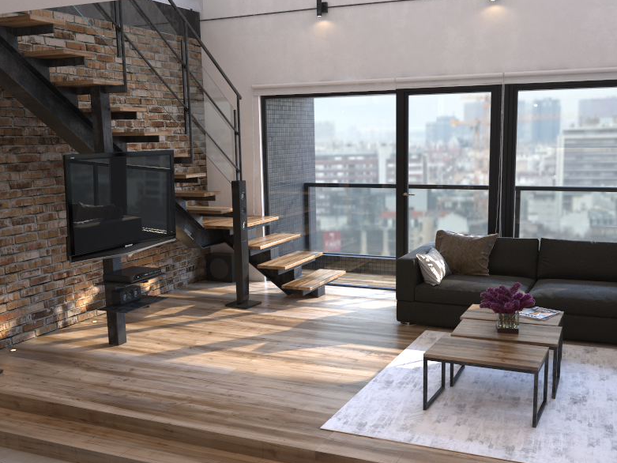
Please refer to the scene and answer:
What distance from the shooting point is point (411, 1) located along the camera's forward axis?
677 centimetres

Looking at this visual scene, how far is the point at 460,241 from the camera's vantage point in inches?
245

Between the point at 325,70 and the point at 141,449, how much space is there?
453 centimetres

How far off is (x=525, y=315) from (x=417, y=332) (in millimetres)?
1152

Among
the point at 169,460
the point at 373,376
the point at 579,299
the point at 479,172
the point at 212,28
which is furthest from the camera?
the point at 212,28

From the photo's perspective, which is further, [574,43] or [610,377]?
[574,43]

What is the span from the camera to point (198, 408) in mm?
4217

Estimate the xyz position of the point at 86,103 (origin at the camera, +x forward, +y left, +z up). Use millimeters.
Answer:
(6292, 1957, 1123)

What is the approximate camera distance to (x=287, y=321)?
6.17 m

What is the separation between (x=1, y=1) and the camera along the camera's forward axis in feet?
10.4

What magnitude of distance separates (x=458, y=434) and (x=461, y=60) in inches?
158

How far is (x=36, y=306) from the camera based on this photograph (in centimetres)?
584

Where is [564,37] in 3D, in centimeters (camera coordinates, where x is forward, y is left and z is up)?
(622, -227, 172)

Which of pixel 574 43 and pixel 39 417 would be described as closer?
pixel 39 417

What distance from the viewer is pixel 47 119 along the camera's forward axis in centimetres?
533

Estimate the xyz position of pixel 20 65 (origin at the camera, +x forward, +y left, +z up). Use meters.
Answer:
(5.05, 2.03, 1.17)

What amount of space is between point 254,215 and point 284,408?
153 inches

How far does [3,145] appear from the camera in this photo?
18.1ft

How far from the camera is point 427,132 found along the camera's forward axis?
695 centimetres

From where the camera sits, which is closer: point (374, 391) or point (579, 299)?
point (374, 391)

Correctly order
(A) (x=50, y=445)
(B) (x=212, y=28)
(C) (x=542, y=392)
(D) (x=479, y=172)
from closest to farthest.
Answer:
(A) (x=50, y=445), (C) (x=542, y=392), (D) (x=479, y=172), (B) (x=212, y=28)

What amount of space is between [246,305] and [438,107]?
2678mm

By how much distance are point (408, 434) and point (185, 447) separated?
1.25 m
